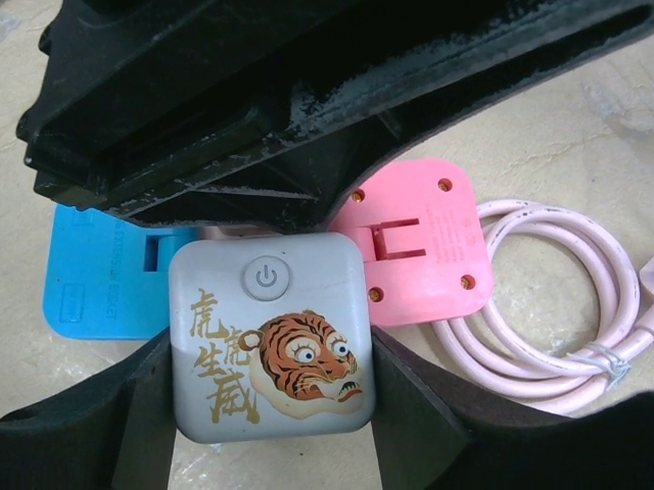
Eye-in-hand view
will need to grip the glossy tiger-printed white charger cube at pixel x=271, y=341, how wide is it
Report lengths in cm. 5.3 centimeters
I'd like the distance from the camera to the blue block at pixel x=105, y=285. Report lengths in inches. 6.5 inches
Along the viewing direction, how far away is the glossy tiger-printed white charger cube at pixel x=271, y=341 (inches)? 4.7 inches
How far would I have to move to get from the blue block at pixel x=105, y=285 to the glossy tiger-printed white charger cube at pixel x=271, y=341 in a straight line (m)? 0.078 meters
